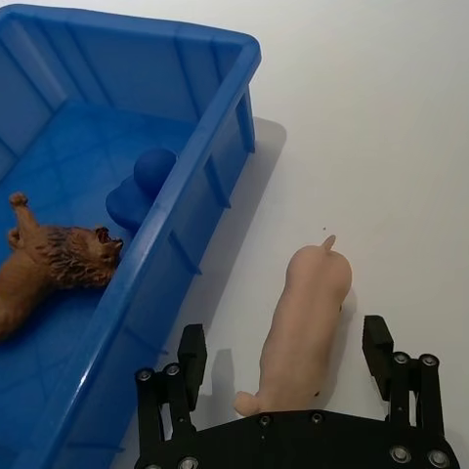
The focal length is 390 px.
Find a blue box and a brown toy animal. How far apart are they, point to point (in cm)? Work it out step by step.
Blue box: at (71, 92), depth ≈ 28.6 cm
Brown toy animal: at (319, 276), depth ≈ 16.6 cm
Gap across the image ≈ 21.1 cm
Depth gap = 28.6 - 16.6 = 12.0 cm
Distance = √(gap across the image² + depth gap²) = √(21.1² + 12.0²) = 24.3 cm
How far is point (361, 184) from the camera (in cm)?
24.5
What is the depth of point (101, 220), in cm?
24.4
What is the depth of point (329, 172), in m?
0.252
